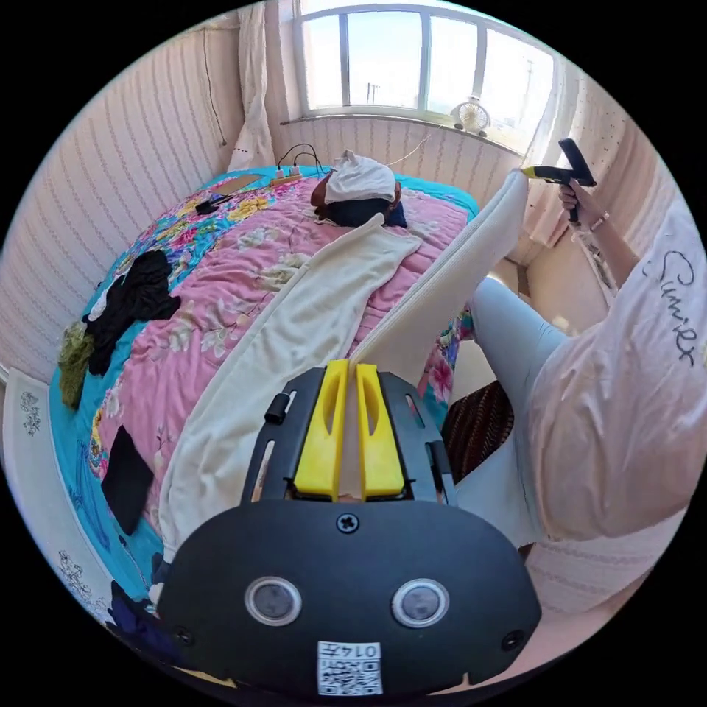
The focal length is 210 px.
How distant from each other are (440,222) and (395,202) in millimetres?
197

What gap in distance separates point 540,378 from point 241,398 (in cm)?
58.0

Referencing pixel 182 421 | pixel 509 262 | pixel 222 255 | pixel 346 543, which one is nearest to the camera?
pixel 346 543

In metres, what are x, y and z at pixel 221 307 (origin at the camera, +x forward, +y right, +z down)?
(0.486, -0.372, -0.146)

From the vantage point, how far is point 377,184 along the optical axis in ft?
1.75

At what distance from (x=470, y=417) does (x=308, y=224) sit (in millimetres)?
891

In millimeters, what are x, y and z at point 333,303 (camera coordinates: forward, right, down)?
(477, -55, -134)

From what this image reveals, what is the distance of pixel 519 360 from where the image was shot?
1.276 ft

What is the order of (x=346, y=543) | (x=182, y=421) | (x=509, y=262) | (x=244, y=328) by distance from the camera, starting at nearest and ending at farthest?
(x=346, y=543)
(x=182, y=421)
(x=244, y=328)
(x=509, y=262)

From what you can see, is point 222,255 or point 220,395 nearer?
point 220,395

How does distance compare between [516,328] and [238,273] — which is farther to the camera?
[238,273]

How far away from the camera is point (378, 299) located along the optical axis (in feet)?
1.61

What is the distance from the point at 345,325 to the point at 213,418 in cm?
34.2

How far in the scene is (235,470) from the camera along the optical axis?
31.9 cm

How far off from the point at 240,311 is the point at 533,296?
194.7cm

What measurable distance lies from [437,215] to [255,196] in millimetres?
919

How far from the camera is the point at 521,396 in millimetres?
369

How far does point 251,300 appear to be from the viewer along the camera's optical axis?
0.51 m

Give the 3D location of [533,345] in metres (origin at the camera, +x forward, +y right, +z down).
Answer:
(0.367, 0.399, -0.034)

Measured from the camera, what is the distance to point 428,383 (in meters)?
0.43

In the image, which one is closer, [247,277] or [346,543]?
[346,543]

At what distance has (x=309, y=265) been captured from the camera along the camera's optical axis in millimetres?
524

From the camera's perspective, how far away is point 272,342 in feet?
1.42
